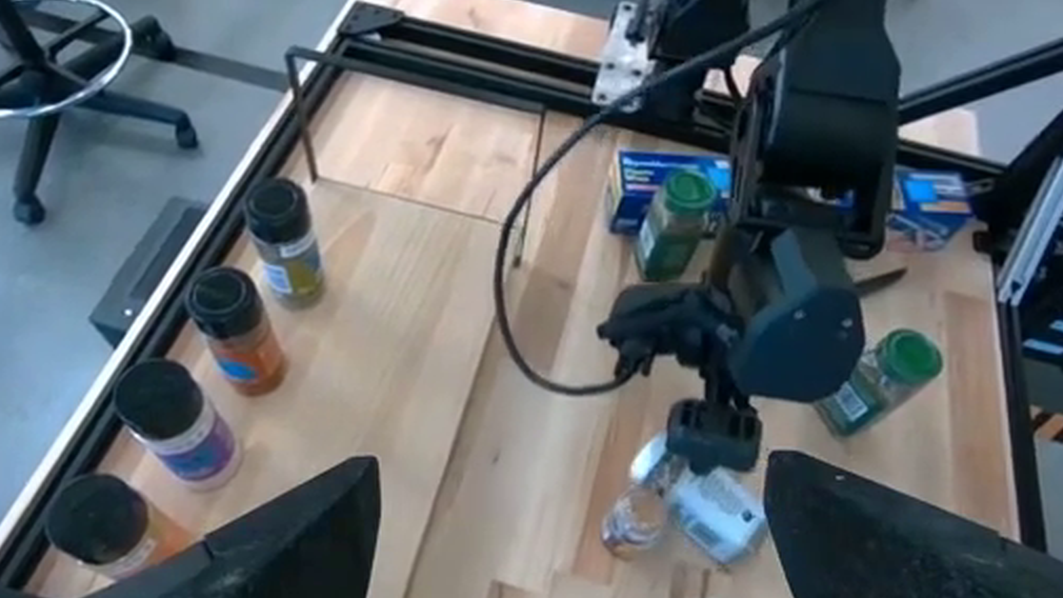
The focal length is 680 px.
Sweeping your gaze down the frame from its upper edge, which would you notice first, the orange-labelled jar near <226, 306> or the cap near <99, 508>? Answer in JSON. -> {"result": "the orange-labelled jar"}
If you pan a magnifier upward starting at the photo's bottom edge, which of the cap near <99, 508> or the orange-labelled jar does it pass over first? Answer in JSON. -> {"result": "the cap"}
